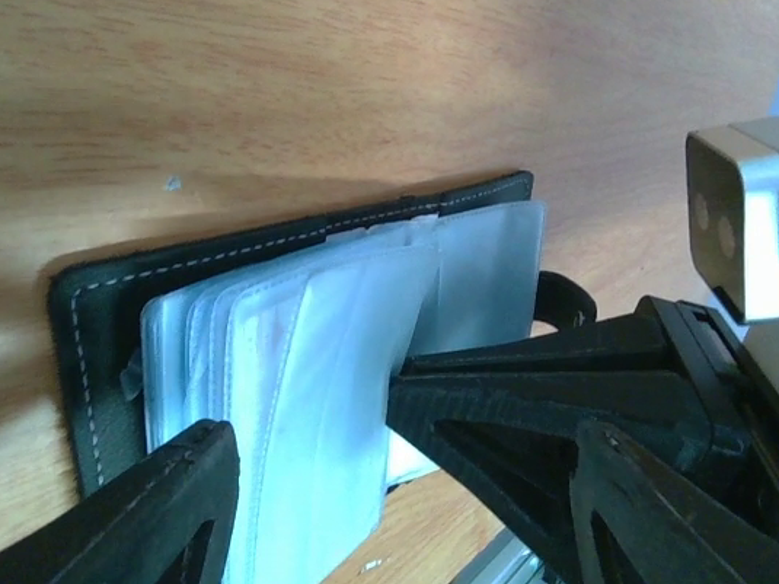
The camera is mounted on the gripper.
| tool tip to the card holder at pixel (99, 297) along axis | 1 cm |
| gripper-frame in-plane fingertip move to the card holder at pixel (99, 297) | Left by 5 cm, then up by 2 cm |
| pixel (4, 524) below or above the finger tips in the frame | Below |
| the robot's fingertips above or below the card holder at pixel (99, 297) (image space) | Below |
